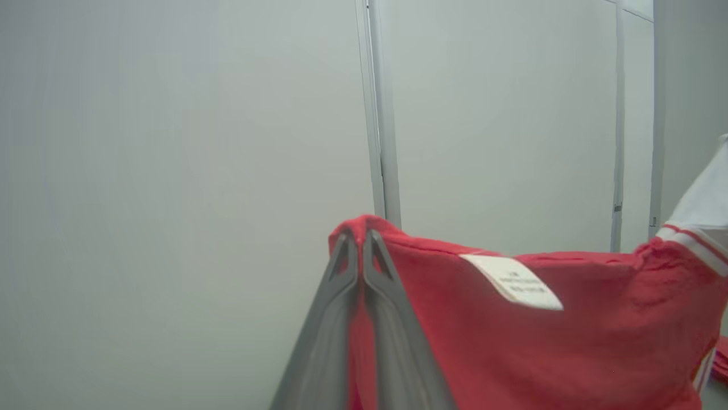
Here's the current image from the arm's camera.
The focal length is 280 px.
**Question:** How far does the wall at column 170, row 171 lie from the point of view of this shot?
(1) 1660 millimeters
(2) 497 millimeters
(3) 908 millimeters
(4) 272 millimeters
**Answer:** (2)

**Question:** Depth reading at the surface at column 182, row 33?
(1) 478 millimeters
(2) 295 millimeters
**Answer:** (1)

**Question:** How far off is the wall at column 170, row 171 from the surface at column 264, row 19?
(1) 642 millimeters
(2) 343 millimeters
(3) 98 millimeters
(4) 184 millimeters
**Answer:** (2)

**Question:** what's the real distance the surface at column 182, row 33 to the surface at column 252, row 171
(1) 159 millimeters
(2) 268 millimeters
**Answer:** (2)

**Question:** Say which is more distant from the camera: the surface at column 125, row 158 or the surface at column 294, row 253.
(1) the surface at column 125, row 158
(2) the surface at column 294, row 253
**Answer:** (2)

**Question:** How far does the camera sit from the surface at column 189, row 145?
(1) 507 millimeters
(2) 976 millimeters
**Answer:** (1)

**Question:** I'd like the distance from the camera to the surface at column 252, row 171.
(1) 559 millimeters
(2) 936 millimeters
(3) 1569 millimeters
**Answer:** (1)

